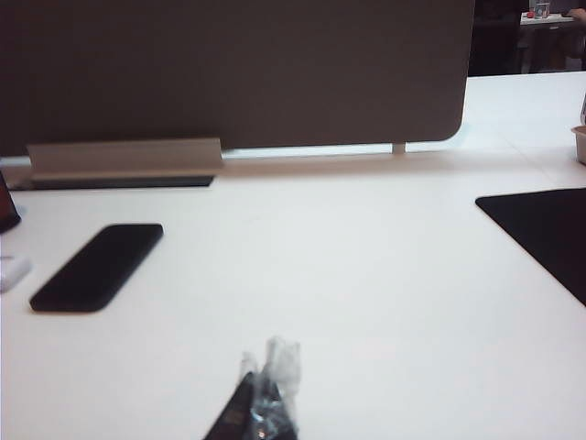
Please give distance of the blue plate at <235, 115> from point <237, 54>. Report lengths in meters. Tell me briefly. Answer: This photo doesn't show any blue plate.
Find the phone and give the pixel. Answer: <97, 266>
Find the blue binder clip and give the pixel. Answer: The camera can't see the blue binder clip from here.
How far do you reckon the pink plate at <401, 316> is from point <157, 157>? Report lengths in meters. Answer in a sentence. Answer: I can't answer that: there isn't a pink plate in the photo.
Find a black mat and give the pixel. Answer: <545, 230>
Checking: how far is point <119, 188> from my camera right now? Report lengths in meters. Tell me briefly. Answer: Close to 0.715 metres.
